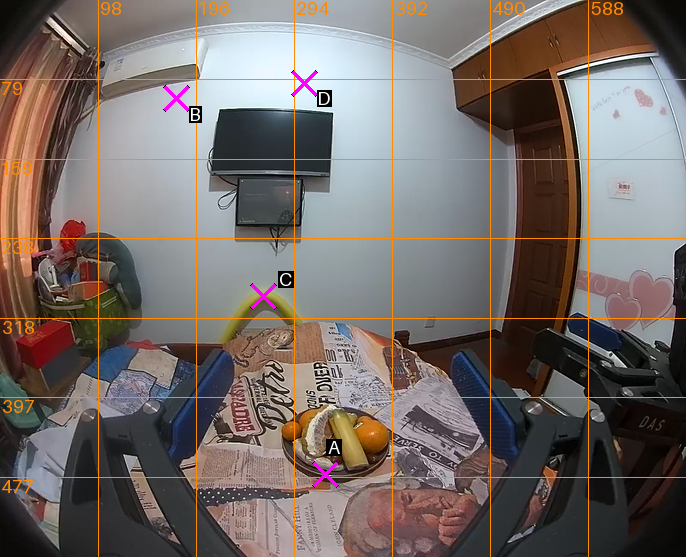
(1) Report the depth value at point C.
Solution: Roughly 1.59 m.
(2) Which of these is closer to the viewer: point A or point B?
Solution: Point A.
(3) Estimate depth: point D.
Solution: Roughly 1.43 m.
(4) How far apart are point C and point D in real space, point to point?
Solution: Roughly 1.46 m.
